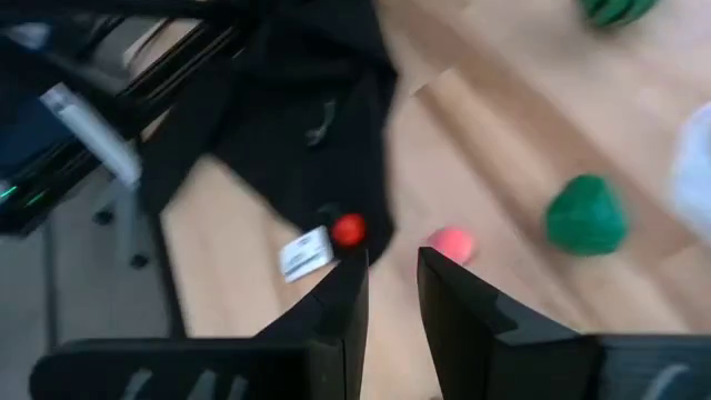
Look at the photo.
[request] Ignore everything else; how wide is the red ball seen at (349, 229) in centimetres?
[reply] 3.0 centimetres.
[request] How far apart are the red ball seen at (349, 229) and the white tag seen at (302, 255) in real space, point to point in centimetres?
[reply] 5.9 centimetres.
[request] The pink ball seen at (452, 241) or the red ball seen at (349, 229), which one's closer?
[reply] The pink ball.
